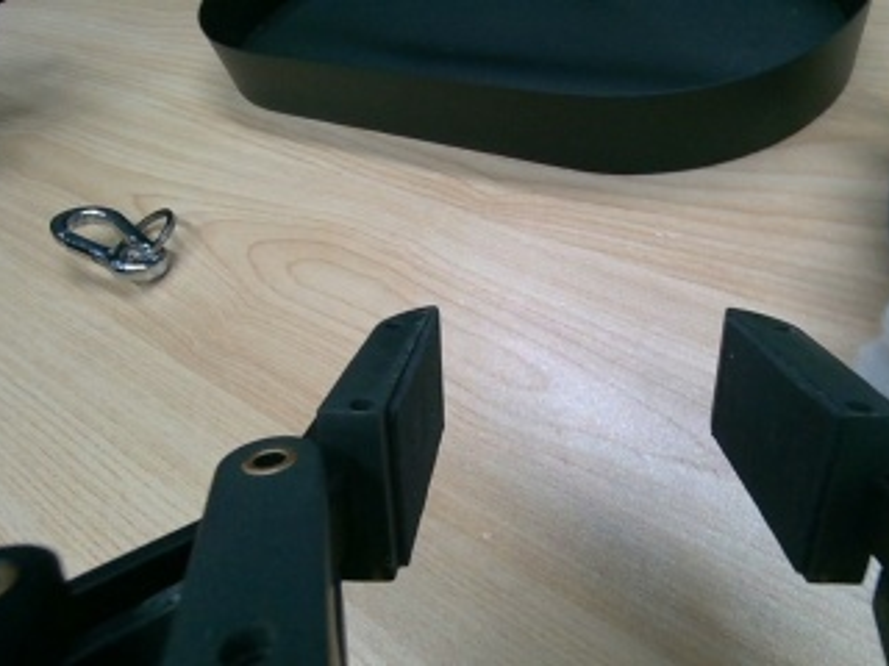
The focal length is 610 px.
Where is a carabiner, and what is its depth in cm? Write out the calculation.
Location: (134, 259)
Edge pixels: (56, 240), (161, 244)
Size in pixels = sqrt((161 - 56)^2 + (244 - 240)^2) = 105 px
Real size: about 3.5 cm
Depth = focal length * real size / size in pixels = 610 * 3.5 / 105 = 20.3 cm
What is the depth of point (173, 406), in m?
0.174
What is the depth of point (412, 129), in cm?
23.0
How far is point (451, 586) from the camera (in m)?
0.130
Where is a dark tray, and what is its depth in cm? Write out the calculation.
Location: (537, 62)
Edge pixels: (237, 86), (843, 86)
Size in pixels = 843 - 237 = 606 px
Real size: about 24.3 cm
Depth = focal length * real size / size in pixels = 610 * 24.3 / 606 = 24.5 cm
